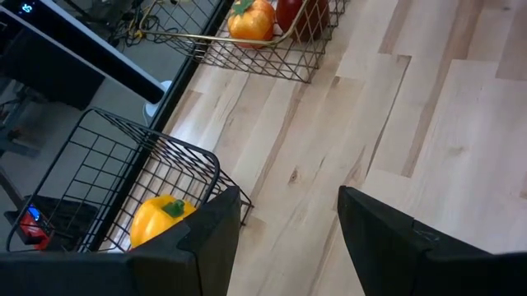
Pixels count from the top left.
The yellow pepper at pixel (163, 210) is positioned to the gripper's left.
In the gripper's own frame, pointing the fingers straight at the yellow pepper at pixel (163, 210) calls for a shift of 141 millimetres left and 131 millimetres down.
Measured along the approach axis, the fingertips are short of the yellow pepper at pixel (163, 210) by 195 millimetres.
